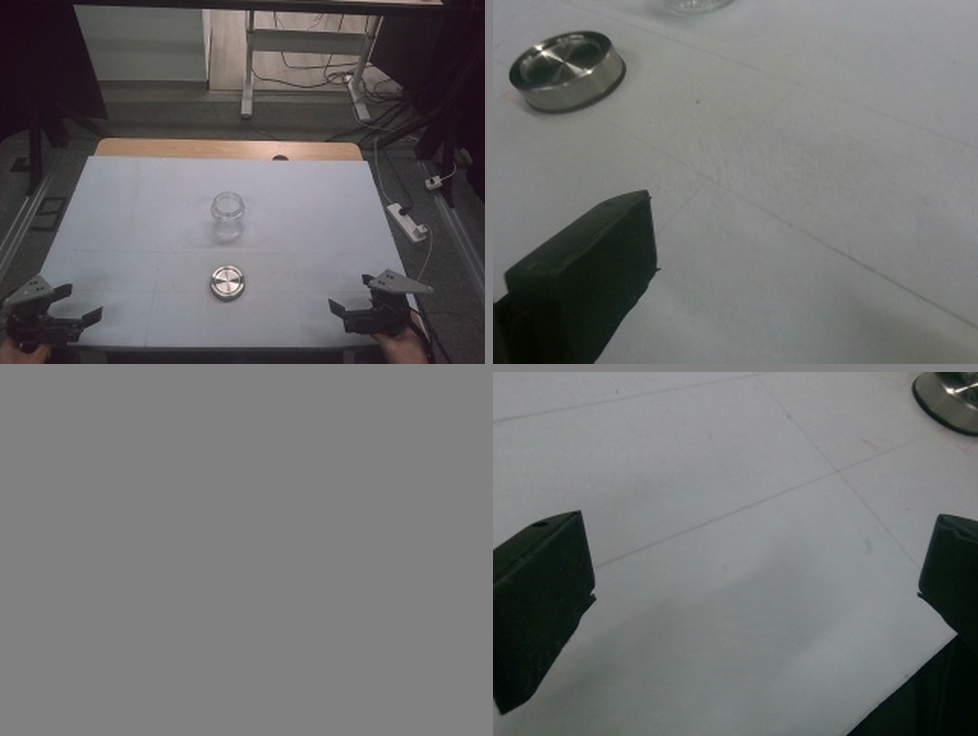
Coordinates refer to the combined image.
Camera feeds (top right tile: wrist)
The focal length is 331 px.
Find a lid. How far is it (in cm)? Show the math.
Location: (566, 70)
Opposite edges: (520, 95), (613, 49)
Size in the image = √((613 − 520)² + (95 − 49)²) = 104 px
Actual size ≈ 6.7 cm
Depth = focal length × actual size ÷ size in the image = 331 × 6.7 ÷ 104 = 21.3 cm
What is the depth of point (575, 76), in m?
0.218
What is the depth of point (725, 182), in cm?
18.2
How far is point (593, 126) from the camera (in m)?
0.218
